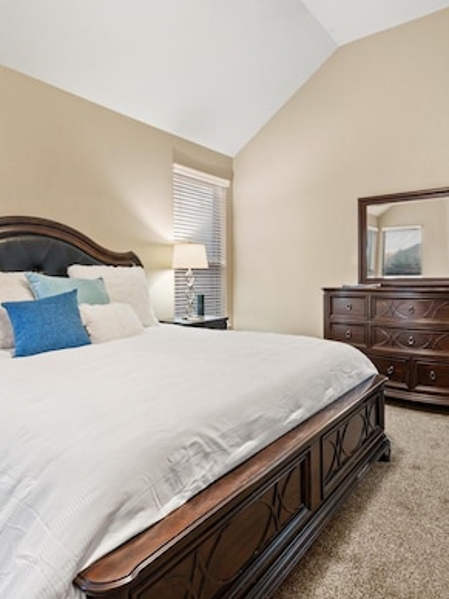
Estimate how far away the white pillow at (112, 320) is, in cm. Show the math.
Endpoints: (82, 323), (142, 323)
Actual span ≈ 36.6 cm
Span in the image = 142 − 82 = 60 px
Focal length ≈ 430 px
Distance from the camera = focal length × actual span / span in the image = 430 × 36.6 / 60 = 262.3 cm
